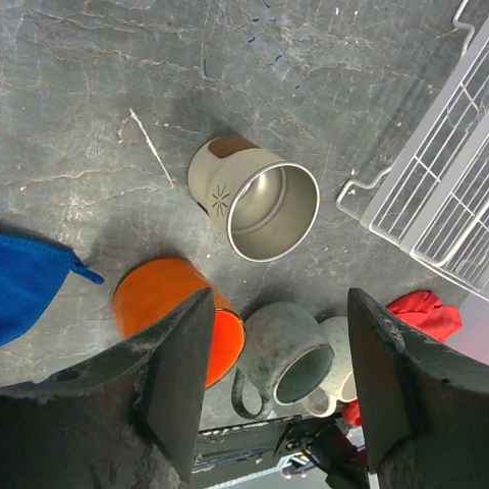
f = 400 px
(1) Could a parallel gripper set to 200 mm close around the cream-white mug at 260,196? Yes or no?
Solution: yes
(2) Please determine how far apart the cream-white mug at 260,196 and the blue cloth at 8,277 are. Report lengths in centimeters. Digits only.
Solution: 19.6
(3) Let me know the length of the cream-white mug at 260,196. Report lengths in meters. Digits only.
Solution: 0.102
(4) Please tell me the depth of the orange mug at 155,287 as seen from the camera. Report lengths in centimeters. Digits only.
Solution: 30.6
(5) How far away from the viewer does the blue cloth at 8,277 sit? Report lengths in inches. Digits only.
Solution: 10.7
